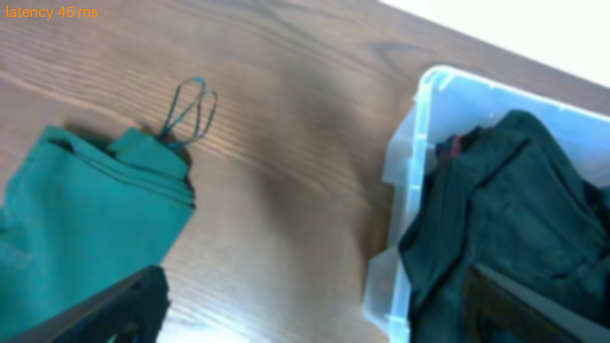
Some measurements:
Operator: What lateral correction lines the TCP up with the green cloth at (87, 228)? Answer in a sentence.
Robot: Measured left/right from the fingertips, the green cloth at (87, 228) sits 23.1cm left.
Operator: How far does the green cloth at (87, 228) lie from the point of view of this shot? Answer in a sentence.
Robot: The green cloth at (87, 228) has a depth from the camera of 32.2cm.
